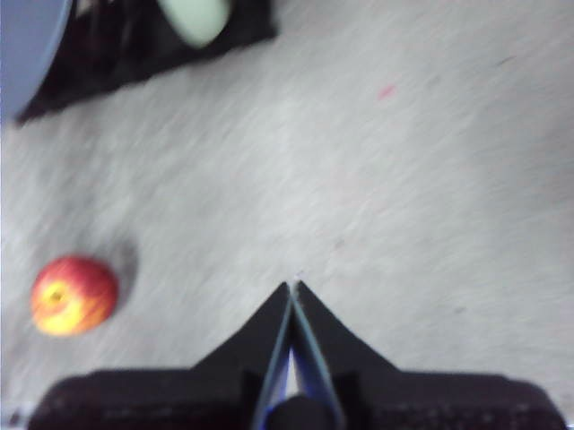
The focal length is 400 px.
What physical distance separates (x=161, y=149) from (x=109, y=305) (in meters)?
0.169

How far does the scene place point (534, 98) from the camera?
29.5cm

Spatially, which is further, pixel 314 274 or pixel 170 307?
pixel 170 307

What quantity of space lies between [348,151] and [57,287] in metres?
0.292

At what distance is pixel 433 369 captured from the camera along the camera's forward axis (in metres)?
0.293

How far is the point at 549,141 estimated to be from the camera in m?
0.287

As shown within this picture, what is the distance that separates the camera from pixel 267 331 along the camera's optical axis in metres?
0.095

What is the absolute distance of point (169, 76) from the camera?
0.451 metres

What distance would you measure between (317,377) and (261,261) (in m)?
0.278

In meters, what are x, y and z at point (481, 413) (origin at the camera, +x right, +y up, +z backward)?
(0.024, -0.026, -0.053)

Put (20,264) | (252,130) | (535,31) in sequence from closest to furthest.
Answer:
(535,31) < (252,130) < (20,264)

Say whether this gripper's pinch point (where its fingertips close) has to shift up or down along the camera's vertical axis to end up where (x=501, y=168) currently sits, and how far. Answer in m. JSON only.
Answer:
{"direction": "up", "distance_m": 0.059}

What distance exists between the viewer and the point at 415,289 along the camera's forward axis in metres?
0.307

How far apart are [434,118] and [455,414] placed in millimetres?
303

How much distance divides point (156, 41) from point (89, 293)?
0.281 metres

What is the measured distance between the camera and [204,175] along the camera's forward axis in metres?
0.407

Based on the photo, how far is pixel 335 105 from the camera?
0.360 meters

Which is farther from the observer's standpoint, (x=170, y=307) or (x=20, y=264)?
(x=20, y=264)

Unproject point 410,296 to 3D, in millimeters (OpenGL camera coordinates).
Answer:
(88, -63, -308)

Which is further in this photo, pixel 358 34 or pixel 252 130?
pixel 252 130

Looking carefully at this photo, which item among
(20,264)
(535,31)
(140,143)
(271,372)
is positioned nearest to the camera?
(271,372)

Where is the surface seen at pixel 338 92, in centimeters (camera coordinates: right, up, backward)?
(4.0, 10.8, -36.1)

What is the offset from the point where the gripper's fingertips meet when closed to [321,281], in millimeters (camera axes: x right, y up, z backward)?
(23, -31, -204)

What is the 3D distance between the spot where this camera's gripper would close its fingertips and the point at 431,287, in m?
0.200

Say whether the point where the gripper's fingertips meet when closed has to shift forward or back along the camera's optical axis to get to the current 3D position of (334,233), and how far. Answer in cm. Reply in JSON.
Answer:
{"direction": "forward", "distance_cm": 20.6}

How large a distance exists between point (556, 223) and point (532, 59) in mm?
123

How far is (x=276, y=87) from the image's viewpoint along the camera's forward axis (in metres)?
0.389
